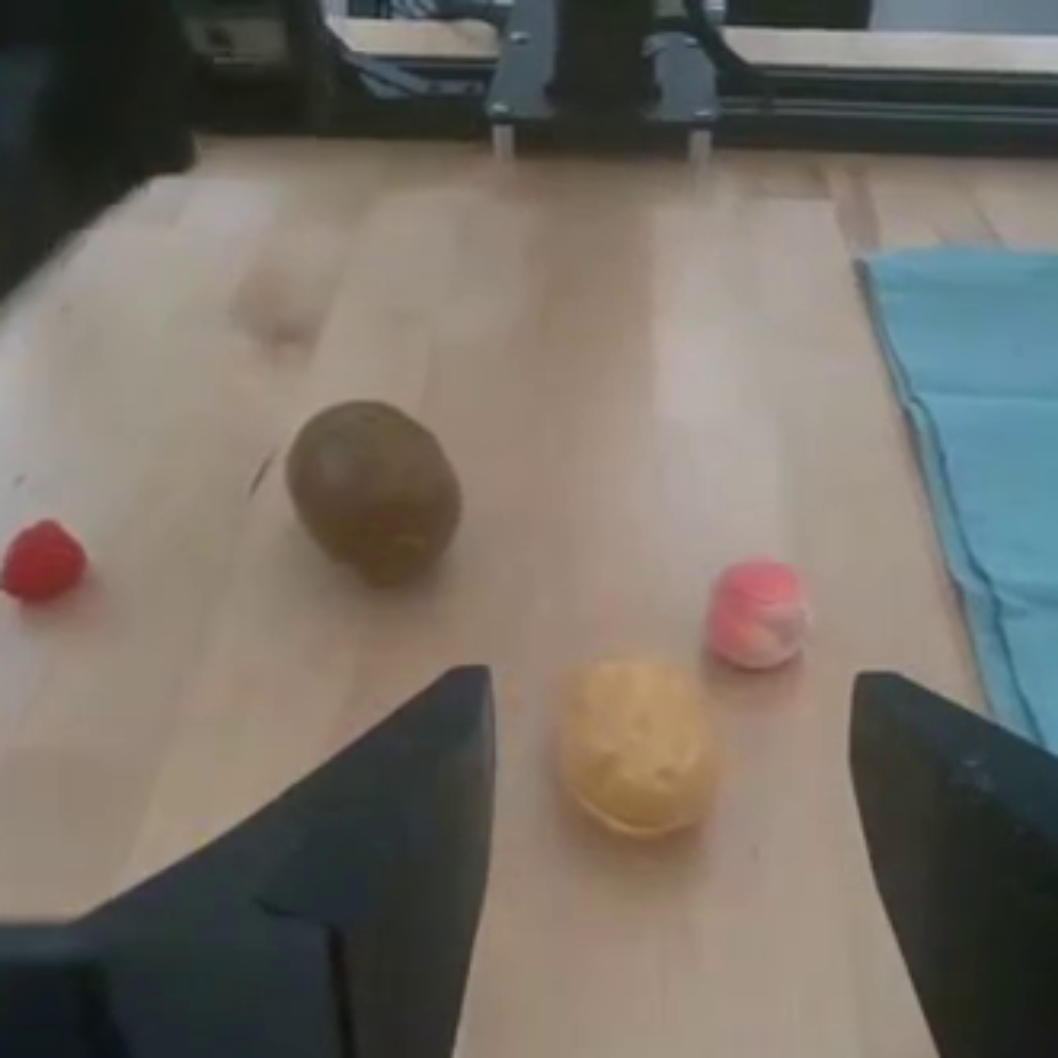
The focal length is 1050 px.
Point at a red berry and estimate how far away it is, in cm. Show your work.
Location: (39, 564)
Endpoints: (11, 595), (72, 534)
Apparent size = √((72 − 11)² + (595 − 534)²) = 86 px
Actual size ≈ 2.7 cm
Distance = focal length × actual size / apparent size = 1050 × 2.7 / 86 = 33.0 cm
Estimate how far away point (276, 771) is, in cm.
29.6
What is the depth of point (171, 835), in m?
0.281
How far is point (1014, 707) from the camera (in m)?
0.314
